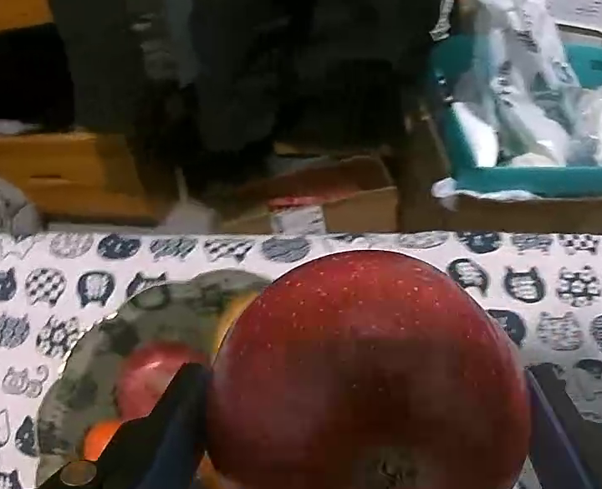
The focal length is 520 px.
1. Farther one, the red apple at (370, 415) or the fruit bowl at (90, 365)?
The fruit bowl.
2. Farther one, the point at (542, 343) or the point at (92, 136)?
The point at (92, 136).
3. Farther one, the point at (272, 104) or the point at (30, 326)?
The point at (272, 104).
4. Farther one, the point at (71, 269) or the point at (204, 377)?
The point at (71, 269).
